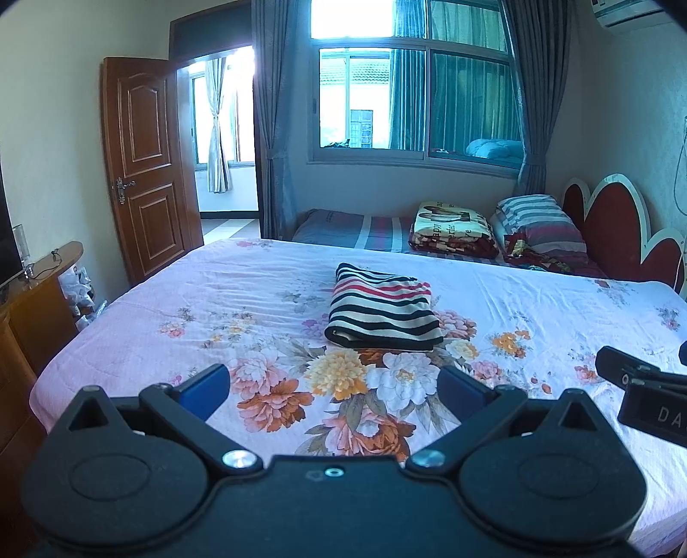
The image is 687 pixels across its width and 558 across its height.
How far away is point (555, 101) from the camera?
1617 mm

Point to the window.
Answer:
(411,99)

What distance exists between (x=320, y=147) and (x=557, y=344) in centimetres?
216.2

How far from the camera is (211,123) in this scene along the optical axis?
12.062ft

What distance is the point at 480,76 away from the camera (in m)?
1.885

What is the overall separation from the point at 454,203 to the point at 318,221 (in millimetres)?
1011

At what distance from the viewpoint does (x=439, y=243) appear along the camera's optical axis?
1690 millimetres

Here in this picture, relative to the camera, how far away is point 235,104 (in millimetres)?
3579

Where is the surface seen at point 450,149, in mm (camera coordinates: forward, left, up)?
(2176, -884, 1097)

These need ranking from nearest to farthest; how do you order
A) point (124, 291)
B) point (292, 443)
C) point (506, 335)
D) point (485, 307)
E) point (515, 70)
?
point (292, 443) < point (506, 335) < point (485, 307) < point (515, 70) < point (124, 291)

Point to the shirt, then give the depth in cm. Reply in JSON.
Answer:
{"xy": [383, 311], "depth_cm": 60.3}

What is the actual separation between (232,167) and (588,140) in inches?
157.81

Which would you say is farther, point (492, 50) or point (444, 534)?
point (492, 50)

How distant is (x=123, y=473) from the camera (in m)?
0.047

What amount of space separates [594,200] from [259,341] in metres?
2.189

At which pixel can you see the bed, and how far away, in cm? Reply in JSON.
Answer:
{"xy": [537, 301], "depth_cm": 73.4}

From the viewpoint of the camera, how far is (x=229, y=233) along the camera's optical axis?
11.646 ft

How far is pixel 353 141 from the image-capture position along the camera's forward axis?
2.392 m

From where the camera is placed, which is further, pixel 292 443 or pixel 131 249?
pixel 131 249

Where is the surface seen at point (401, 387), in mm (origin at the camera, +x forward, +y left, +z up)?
(499, -108, -156)
